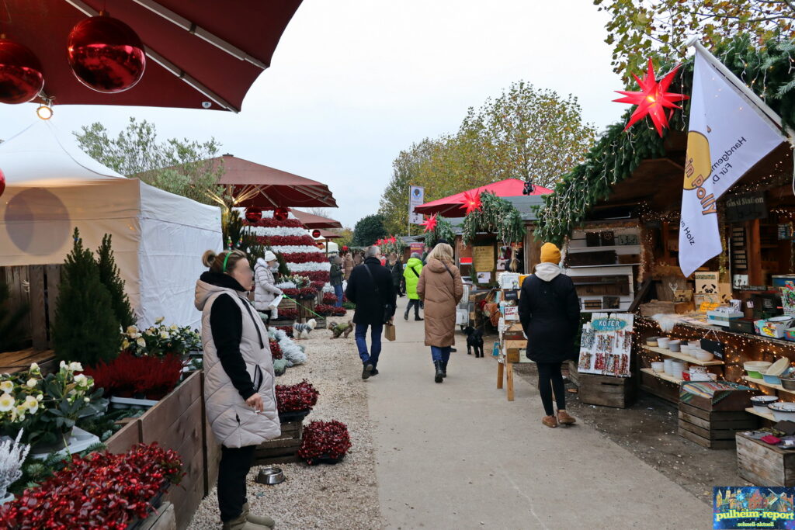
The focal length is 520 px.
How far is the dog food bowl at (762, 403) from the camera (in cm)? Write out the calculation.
Edges: (750, 400), (778, 399)
Physical size ≈ 24.6 cm
Size in the image = √((778 - 750)² + (400 - 399)²) = 28 px
Distance = focal length × physical size / size in the image = 520 × 24.6 / 28 = 456.9 cm
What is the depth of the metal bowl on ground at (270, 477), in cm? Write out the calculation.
Edges: (255, 477), (285, 477)
Physical size ≈ 24.0 cm
Size in the image = 285 - 255 = 30 px
Distance = focal length × physical size / size in the image = 520 × 24.0 / 30 = 416.0 cm
